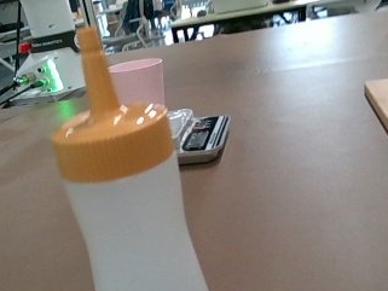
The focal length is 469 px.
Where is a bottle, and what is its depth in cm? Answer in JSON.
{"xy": [143, 270], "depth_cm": 18.0}
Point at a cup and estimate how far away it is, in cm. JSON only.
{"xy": [137, 80], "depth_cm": 58.6}
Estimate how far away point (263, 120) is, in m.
0.70
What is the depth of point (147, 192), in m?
0.17
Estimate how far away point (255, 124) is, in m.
0.69
